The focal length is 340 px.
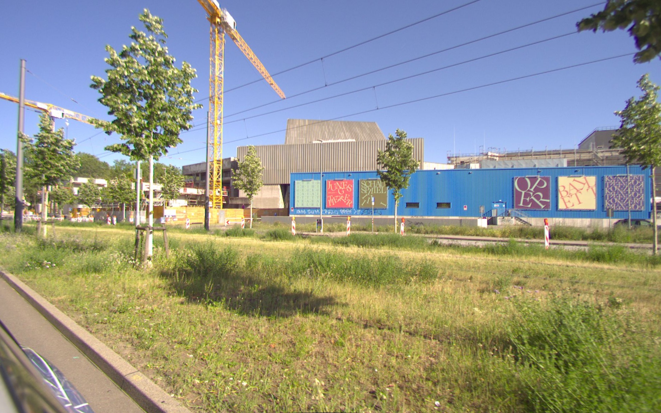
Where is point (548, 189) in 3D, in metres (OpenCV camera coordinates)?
(30.06, -2.09, 46.25)

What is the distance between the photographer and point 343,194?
2116 inches

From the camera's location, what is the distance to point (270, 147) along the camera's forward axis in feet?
259

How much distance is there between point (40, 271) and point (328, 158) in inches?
2694

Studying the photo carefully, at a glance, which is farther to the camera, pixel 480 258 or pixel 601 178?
pixel 601 178

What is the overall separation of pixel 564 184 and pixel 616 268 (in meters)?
44.4

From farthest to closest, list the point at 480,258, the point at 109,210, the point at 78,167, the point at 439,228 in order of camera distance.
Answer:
the point at 109,210, the point at 439,228, the point at 78,167, the point at 480,258

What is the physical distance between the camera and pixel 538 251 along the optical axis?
12.6 metres

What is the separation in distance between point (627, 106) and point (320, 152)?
64.9 meters

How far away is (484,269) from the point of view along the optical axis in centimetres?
912

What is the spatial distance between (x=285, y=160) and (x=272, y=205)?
10312 mm

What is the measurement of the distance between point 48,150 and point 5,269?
9680mm

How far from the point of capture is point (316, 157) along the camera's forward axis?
75769 millimetres

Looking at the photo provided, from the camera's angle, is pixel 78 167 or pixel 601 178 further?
pixel 601 178

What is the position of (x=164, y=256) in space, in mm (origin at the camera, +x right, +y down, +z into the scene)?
(-4827, 1489, 10292)

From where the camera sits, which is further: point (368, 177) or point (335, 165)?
point (335, 165)

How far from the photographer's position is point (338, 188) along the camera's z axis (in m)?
53.9

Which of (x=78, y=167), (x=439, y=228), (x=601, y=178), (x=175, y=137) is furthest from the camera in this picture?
(x=601, y=178)

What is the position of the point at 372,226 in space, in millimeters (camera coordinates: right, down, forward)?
(4660, 2020, 33854)

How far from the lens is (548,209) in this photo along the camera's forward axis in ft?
152

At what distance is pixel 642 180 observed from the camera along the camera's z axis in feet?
143

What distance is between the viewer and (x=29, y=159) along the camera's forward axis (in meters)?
15.6

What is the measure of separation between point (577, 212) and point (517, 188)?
25.7 feet
